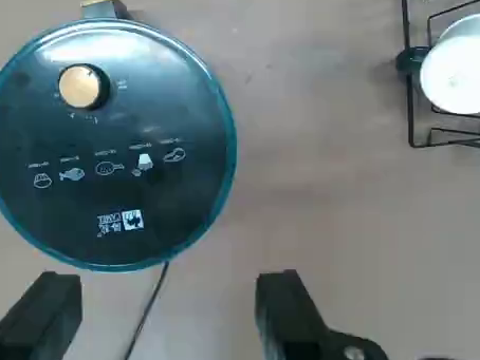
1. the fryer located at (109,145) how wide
Approx. 21 cm
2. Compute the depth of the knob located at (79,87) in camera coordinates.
Approx. 30 cm
